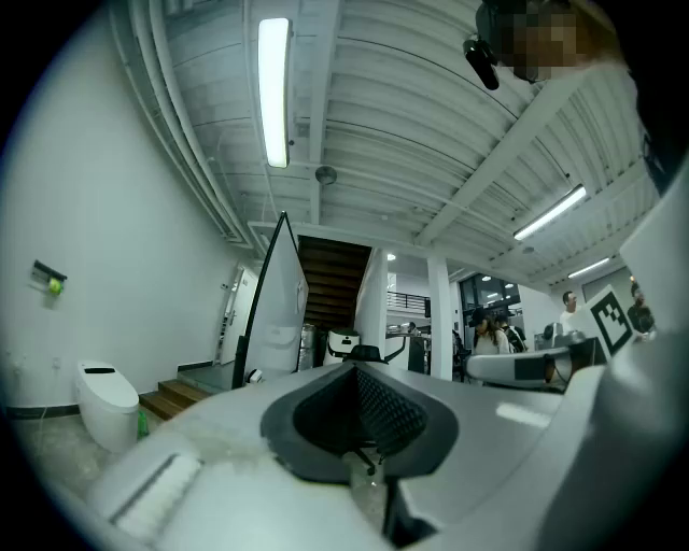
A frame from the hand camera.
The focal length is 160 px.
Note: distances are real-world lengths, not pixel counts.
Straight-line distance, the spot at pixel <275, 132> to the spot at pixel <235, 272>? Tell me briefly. Around 281 centimeters.
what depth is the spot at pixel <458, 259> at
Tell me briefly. Close to 243 centimeters.
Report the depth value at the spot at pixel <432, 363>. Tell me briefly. About 196 centimeters.
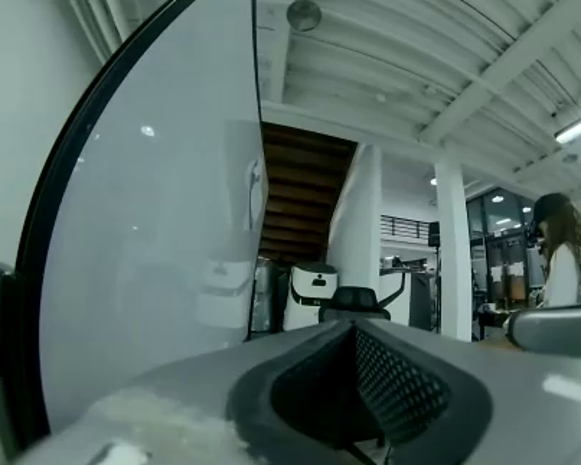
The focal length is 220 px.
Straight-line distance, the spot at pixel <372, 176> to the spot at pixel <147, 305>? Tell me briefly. Around 202 centimeters.
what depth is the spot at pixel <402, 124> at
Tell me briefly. Close to 182 centimeters.
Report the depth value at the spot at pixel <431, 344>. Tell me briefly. About 7 centimeters.
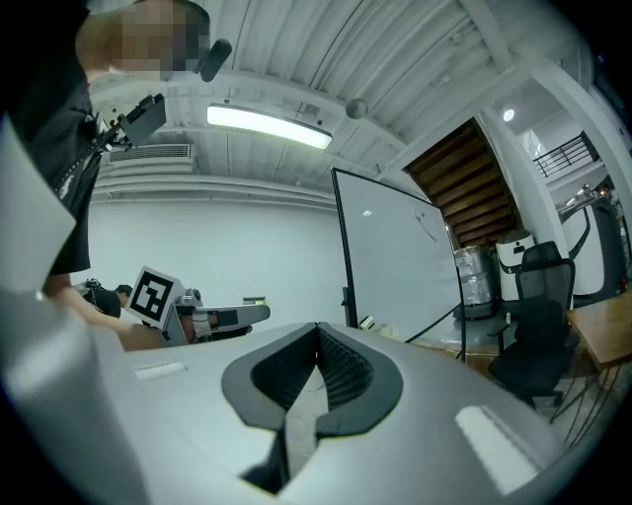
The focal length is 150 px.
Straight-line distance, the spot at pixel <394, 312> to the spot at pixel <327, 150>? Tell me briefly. Around 187 centimeters.
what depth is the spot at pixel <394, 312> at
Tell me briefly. Close to 58 centimeters.
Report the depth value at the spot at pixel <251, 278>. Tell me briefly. About 194 centimeters.
